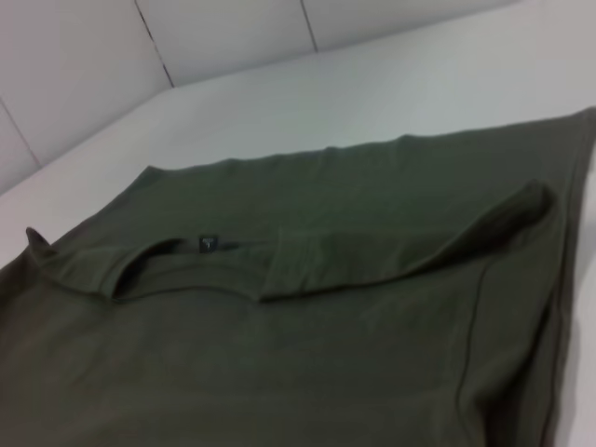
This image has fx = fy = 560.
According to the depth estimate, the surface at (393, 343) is 30.6 centimeters from the camera.
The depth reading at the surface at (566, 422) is 23.2 centimeters.
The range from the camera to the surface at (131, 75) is 120.3 centimeters.
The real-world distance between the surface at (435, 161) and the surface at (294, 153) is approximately 19.1 centimeters.
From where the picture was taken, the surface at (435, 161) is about 49.2 centimeters away.
